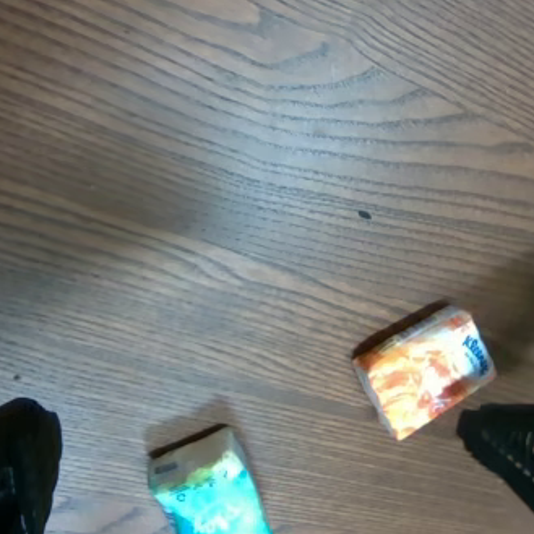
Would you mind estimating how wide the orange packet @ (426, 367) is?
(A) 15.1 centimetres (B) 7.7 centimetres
(B)
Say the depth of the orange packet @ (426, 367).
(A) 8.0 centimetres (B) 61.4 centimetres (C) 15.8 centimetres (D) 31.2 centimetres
(D)
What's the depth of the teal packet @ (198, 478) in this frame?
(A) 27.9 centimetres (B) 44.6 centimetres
(A)
